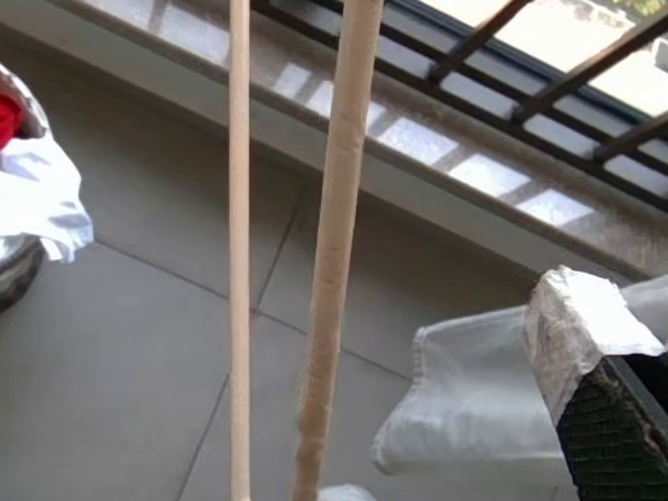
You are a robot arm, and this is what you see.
Please tell me the depth of the spot at column 454, row 30 as seen from the camera. [feet] Number only. Answer: 3.9
Estimate the real-world distance between the spot at column 34, row 459 and the spot at column 454, row 30. [feet] Number only. Answer: 2.8
Does the spot at column 543, row 48 lie beyond 2 feet of the camera? Return a boolean. Answer: true
What is the distance between the camera and the spot at column 34, row 459, in feet? Number only. Answer: 4.1
Based on this photo, what's the distance between the spot at column 637, row 179 and the spot at column 424, row 214, in feet? Number only. Answer: 1.0
